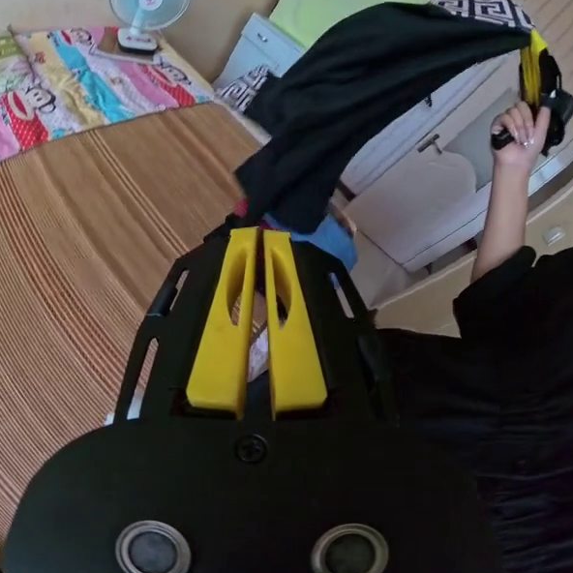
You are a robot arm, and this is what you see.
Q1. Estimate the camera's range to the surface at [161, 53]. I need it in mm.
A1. 903

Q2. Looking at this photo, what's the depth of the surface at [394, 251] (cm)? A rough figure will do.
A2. 242

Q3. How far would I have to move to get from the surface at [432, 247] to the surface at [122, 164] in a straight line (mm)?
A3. 2432

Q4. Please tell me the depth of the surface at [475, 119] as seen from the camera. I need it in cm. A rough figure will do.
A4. 144

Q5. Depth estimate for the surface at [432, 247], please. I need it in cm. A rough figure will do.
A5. 228

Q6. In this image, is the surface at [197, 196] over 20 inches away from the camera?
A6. yes

